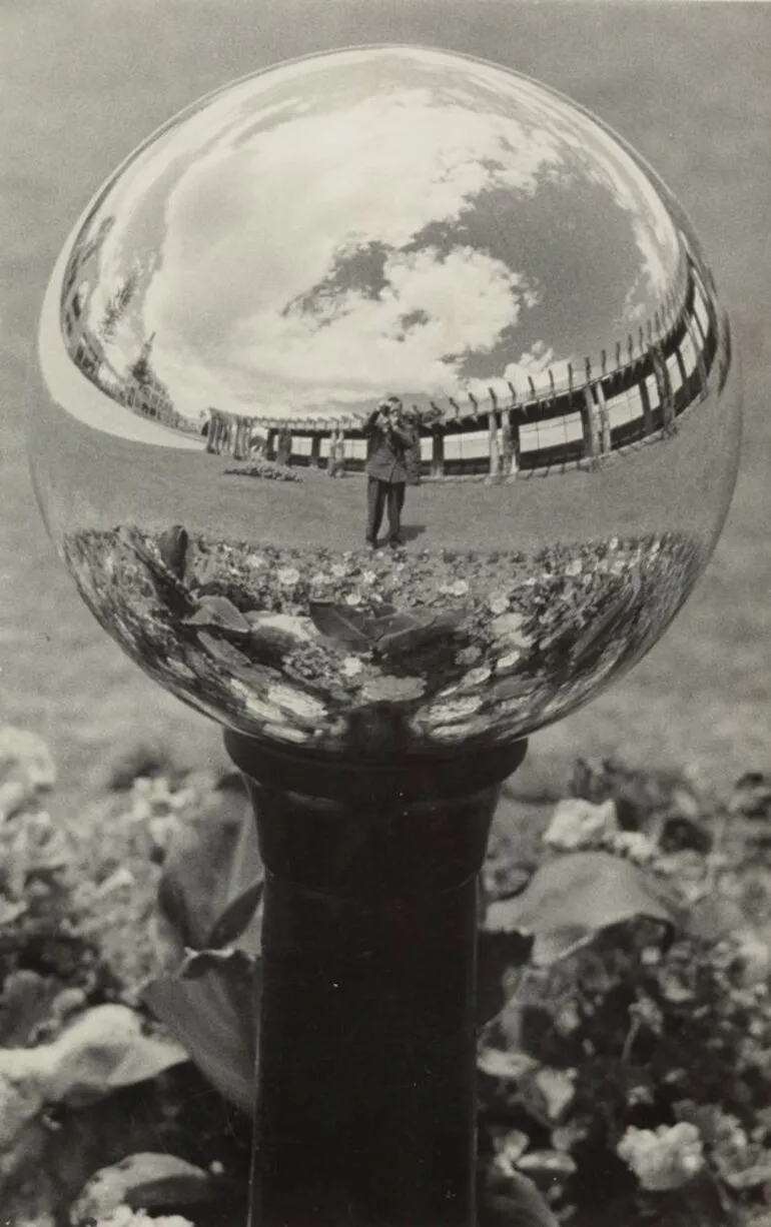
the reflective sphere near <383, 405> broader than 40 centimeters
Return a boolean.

false

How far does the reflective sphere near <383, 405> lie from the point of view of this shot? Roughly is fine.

41 inches

